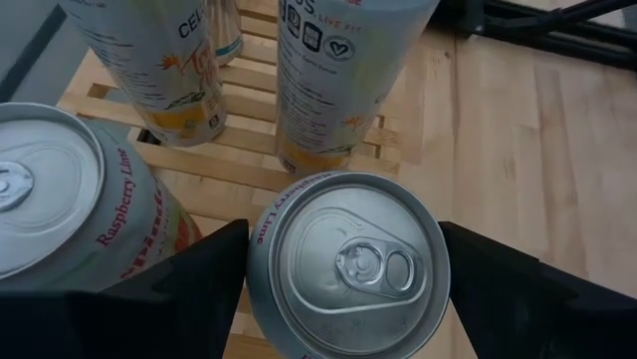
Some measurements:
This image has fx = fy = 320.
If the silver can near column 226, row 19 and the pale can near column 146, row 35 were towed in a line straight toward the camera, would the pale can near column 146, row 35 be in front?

Yes

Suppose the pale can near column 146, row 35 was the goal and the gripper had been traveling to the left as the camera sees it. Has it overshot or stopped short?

Stopped short

